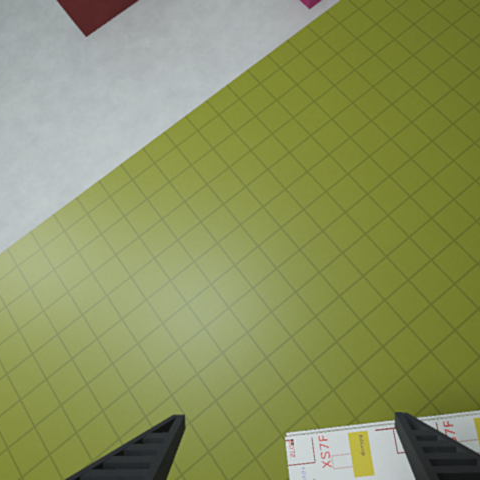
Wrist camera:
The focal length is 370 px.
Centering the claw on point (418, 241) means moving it 0.14 m to the right and 0.01 m up.
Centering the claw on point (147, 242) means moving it 0.16 m to the left and 0.01 m up.
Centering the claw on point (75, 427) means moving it 0.22 m to the left and 0.17 m down.
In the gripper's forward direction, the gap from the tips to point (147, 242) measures 0.31 m.
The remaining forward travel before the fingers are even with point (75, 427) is 0.24 m.
